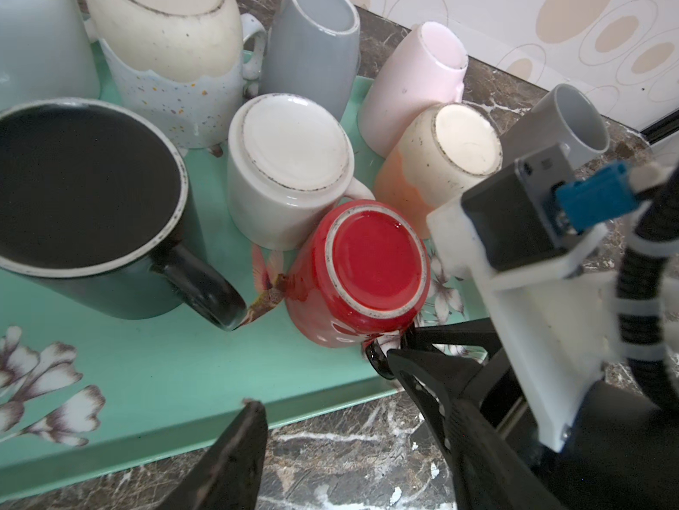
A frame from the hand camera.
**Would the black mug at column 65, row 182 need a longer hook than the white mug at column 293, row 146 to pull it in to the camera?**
no

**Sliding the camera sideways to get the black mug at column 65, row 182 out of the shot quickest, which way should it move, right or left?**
right

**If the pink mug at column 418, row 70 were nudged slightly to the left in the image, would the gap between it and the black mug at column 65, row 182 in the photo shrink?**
yes

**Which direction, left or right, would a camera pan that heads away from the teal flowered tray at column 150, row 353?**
right

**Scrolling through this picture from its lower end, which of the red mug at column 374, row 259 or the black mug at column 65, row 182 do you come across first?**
the red mug

